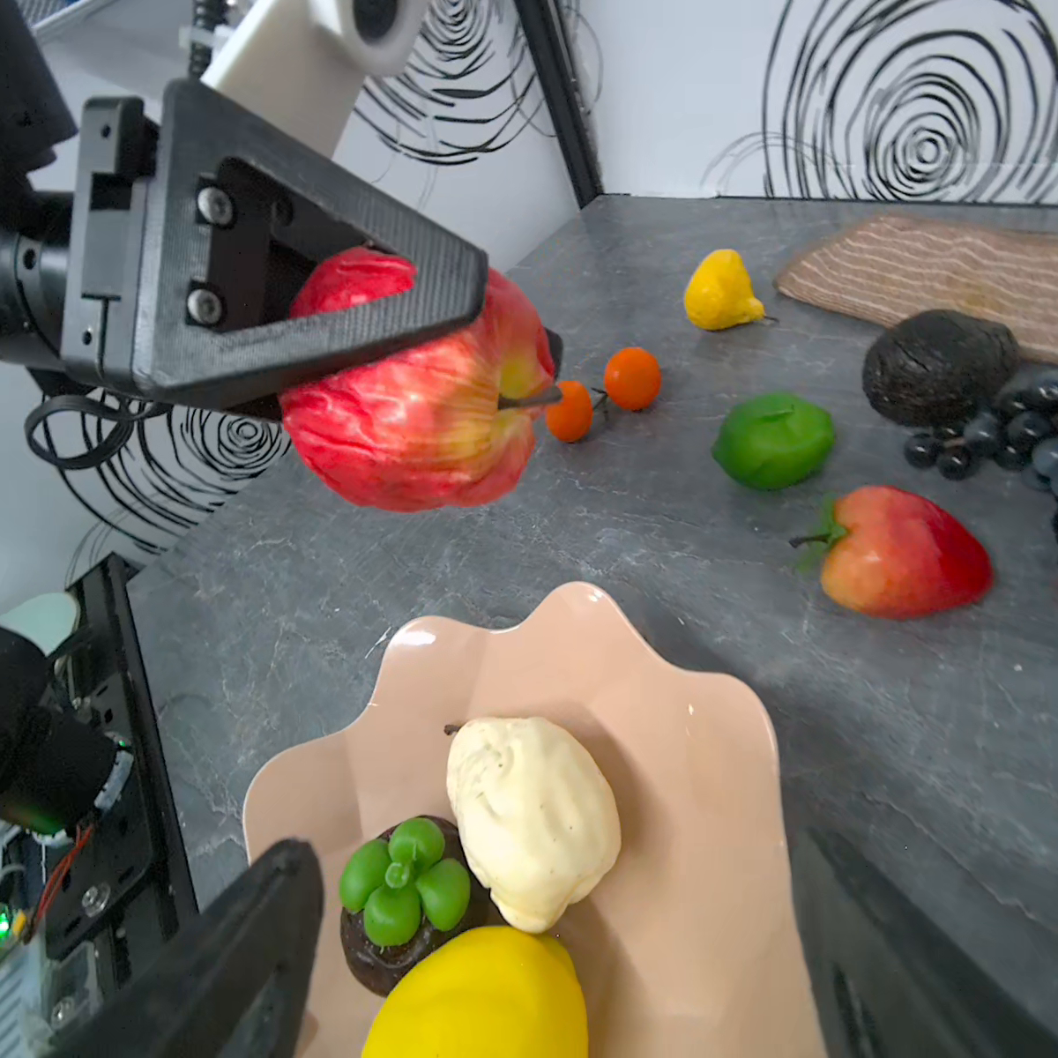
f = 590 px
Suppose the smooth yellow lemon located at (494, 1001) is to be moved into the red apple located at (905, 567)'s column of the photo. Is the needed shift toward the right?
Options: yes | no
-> yes
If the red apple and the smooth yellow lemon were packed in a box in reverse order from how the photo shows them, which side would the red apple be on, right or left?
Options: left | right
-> left
